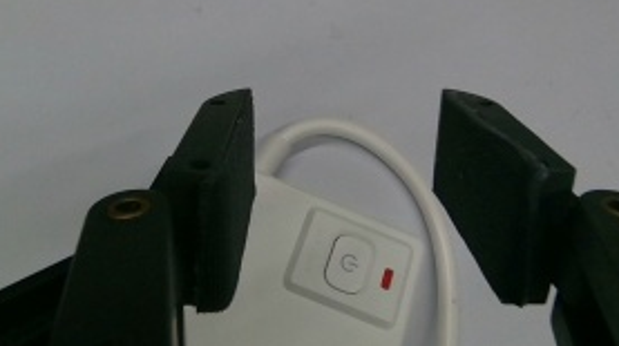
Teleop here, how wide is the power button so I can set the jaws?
13mm
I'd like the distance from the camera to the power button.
161mm
